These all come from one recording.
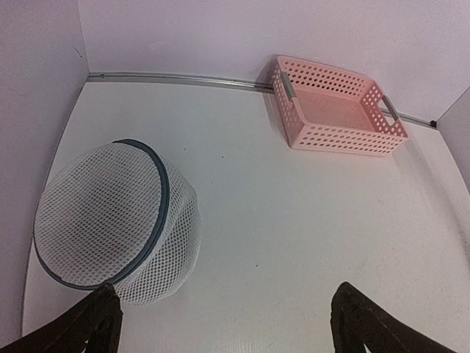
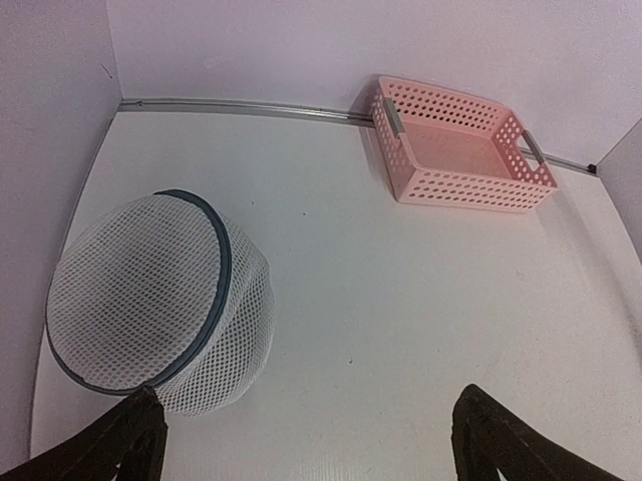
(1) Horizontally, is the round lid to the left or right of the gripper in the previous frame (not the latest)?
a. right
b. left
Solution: b
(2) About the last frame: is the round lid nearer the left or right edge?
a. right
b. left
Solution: b
